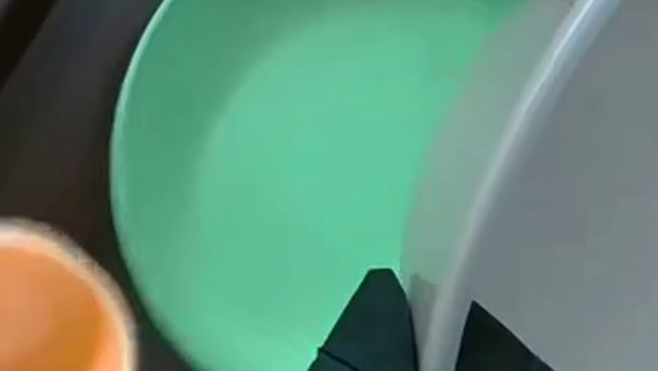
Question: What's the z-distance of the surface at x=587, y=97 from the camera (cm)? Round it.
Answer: Looks like 12 cm.

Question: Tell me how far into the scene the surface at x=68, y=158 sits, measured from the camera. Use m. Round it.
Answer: Close to 0.30 m.

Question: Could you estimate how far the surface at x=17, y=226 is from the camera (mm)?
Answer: About 289 mm.

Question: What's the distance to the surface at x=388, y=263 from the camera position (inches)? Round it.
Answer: Approximately 14 in.

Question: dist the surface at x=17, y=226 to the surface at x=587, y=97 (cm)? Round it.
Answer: ~25 cm

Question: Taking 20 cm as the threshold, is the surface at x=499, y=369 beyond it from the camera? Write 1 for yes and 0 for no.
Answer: 0

